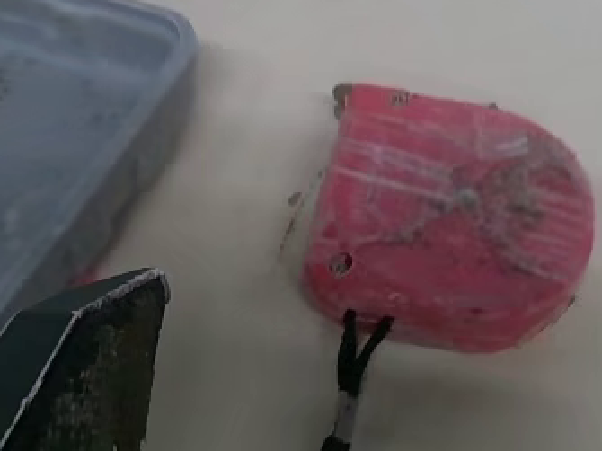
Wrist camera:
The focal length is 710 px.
The surface at (160, 70): less than 20 cm from camera? Yes.
Which is farther out, the rounded red plastic tape measure @ (455, 223) or the surface at (119, 277)? The rounded red plastic tape measure @ (455, 223).
Going by depth from the camera, is the surface at (97, 380) the nearer one relative to the surface at (396, 442)? Yes.
Depth-wise, the surface at (79, 362) or the surface at (227, 144): which comes first? The surface at (79, 362).
If I'm looking through this camera, how far away is the surface at (275, 304)? 14.6 cm.
